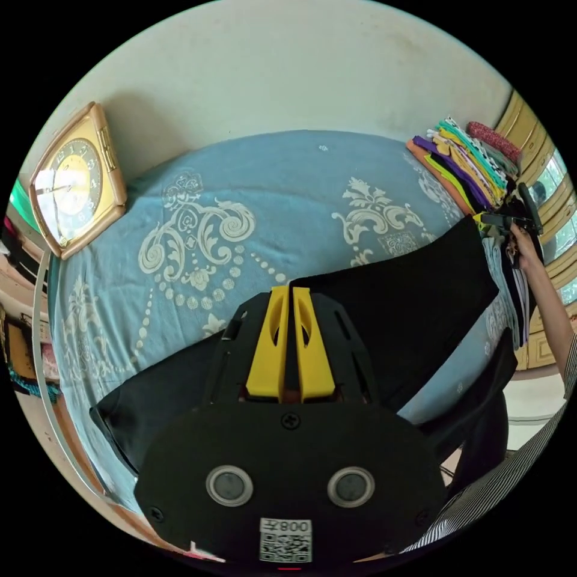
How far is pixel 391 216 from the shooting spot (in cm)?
36.0

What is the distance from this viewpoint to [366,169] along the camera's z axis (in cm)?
40.5

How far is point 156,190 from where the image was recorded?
33.3cm

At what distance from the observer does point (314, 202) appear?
1.131 feet

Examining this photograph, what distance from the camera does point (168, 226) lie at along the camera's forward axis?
1.008 ft

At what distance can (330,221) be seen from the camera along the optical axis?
33.5 cm

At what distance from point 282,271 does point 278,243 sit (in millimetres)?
58

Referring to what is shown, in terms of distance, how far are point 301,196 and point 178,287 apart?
1.051 ft

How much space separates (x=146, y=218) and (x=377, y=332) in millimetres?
581

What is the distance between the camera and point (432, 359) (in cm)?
26.2

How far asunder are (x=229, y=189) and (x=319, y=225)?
0.751 feet

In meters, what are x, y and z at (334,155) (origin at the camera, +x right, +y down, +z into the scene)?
(0.136, -0.417, 0.405)

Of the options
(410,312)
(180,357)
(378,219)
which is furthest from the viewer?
(378,219)

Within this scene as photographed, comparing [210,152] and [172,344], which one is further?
[210,152]

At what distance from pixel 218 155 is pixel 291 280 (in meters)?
0.45

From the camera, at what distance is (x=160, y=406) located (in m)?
0.19

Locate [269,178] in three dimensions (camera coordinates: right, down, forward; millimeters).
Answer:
(-50, -278, 356)

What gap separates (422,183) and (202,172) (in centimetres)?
75.0

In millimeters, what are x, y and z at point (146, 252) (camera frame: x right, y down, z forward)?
(-318, -89, 288)

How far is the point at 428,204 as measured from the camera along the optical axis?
402 millimetres

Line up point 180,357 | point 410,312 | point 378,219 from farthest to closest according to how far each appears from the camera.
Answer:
point 378,219 → point 410,312 → point 180,357

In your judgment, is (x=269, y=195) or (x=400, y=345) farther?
(x=269, y=195)

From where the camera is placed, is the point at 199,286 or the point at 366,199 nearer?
the point at 199,286
